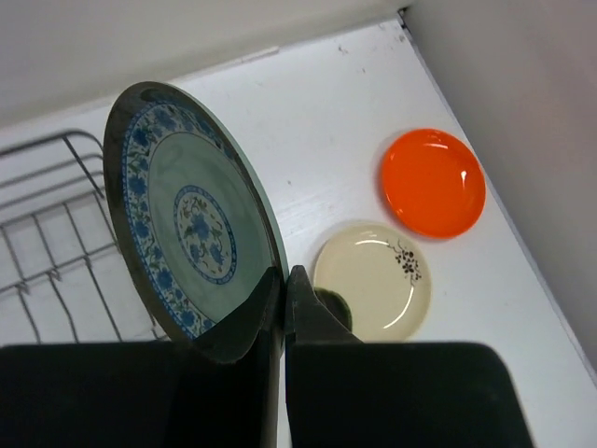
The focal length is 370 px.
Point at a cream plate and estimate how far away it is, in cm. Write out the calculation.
Location: (369, 263)
Endpoints: (339, 233), (416, 328)
Apparent size = √((416 − 339)² + (328 − 233)²) = 122 px
Physical size ≈ 14.7 cm
Distance = focal length × physical size ÷ apparent size = 370 × 14.7 ÷ 122 = 44.6 cm
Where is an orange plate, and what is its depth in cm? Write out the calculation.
Location: (432, 176)
Endpoints: (408, 132), (458, 233)
Apparent size = √((458 − 408)² + (233 − 132)²) = 113 px
Physical size ≈ 14.9 cm
Distance = focal length × physical size ÷ apparent size = 370 × 14.9 ÷ 113 = 48.8 cm
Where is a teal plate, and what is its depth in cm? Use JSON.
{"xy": [193, 219], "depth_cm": 17.9}
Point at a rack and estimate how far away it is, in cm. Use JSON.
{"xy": [67, 289], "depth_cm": 37.5}
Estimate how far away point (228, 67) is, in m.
0.468
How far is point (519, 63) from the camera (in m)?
0.469
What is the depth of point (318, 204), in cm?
45.6
